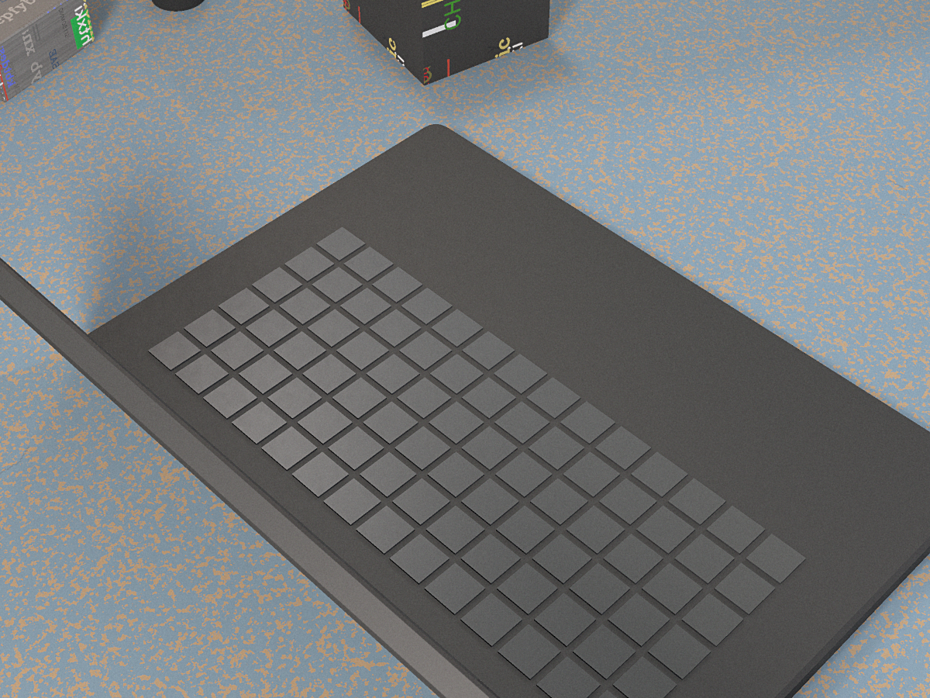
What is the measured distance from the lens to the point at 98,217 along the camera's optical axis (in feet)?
2.31

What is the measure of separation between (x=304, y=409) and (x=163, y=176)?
0.18 m

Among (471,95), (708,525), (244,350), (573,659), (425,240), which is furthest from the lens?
(471,95)

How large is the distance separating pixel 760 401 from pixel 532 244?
0.13 metres

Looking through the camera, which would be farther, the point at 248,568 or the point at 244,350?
the point at 244,350

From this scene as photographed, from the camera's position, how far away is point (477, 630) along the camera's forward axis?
1.742 ft

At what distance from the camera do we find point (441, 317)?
641 millimetres

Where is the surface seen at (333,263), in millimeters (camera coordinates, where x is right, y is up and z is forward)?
(-59, 39, 664)

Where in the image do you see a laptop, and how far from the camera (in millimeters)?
(518,439), 592 millimeters

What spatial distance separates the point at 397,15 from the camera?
76.7 cm

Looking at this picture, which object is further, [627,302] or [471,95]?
[471,95]

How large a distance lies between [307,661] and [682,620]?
0.453 ft

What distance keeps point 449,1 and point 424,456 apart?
27.2 centimetres

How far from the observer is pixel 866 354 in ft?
2.10

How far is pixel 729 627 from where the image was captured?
1.744 ft

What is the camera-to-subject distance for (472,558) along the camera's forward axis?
553 mm

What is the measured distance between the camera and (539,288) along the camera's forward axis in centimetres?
65.3

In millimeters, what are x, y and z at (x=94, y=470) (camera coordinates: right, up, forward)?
(-151, -50, 599)
